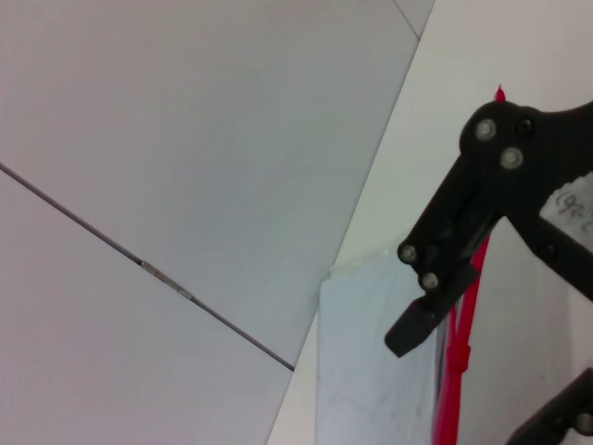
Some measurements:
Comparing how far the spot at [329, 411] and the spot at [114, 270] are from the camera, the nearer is the spot at [114, 270].
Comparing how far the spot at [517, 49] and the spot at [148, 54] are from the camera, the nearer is the spot at [148, 54].
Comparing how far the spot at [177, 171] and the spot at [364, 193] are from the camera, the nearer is the spot at [177, 171].
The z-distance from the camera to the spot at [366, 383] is 42.4 cm.
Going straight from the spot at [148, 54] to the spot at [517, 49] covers 35.5 cm.
